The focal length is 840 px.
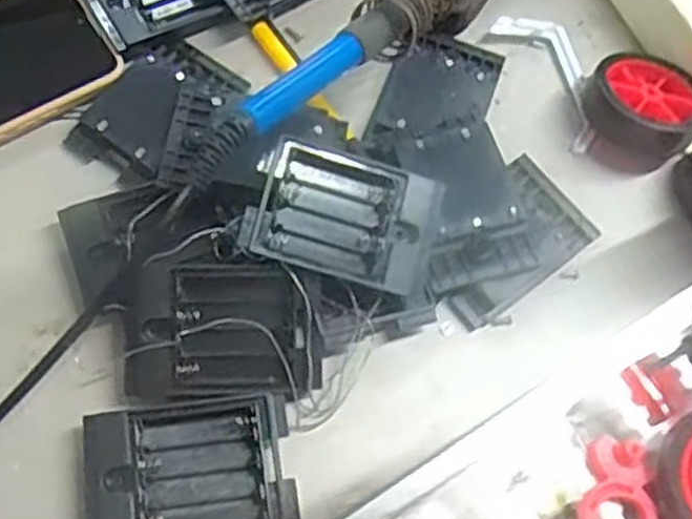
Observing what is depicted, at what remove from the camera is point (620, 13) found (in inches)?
18.17

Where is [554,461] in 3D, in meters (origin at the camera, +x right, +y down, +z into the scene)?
(0.087, 0.084, 0.368)

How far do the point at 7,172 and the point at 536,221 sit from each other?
10.03 inches

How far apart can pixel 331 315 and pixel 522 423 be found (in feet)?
0.31

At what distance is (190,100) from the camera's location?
39.5 centimetres

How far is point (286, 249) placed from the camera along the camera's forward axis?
363 millimetres

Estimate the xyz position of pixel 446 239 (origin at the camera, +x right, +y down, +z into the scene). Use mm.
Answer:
(45, -9, 379)

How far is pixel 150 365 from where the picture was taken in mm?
352

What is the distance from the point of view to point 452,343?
1.283 ft

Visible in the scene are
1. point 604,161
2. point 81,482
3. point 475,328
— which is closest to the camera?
point 81,482

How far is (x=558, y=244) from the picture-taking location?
0.41 meters

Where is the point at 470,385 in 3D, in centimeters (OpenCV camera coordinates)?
(5.5, 5.5, 38.4)

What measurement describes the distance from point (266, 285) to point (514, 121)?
167mm

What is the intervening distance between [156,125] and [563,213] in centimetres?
20.1

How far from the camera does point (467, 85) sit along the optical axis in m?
0.43

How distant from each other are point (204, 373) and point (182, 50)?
170mm

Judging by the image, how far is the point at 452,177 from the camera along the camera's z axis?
38.6cm

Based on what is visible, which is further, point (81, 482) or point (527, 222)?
point (527, 222)

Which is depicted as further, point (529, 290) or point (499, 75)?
point (499, 75)

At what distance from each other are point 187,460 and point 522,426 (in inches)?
5.67

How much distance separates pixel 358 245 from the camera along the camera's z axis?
37.3 cm

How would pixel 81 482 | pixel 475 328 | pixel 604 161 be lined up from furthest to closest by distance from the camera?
pixel 604 161
pixel 475 328
pixel 81 482
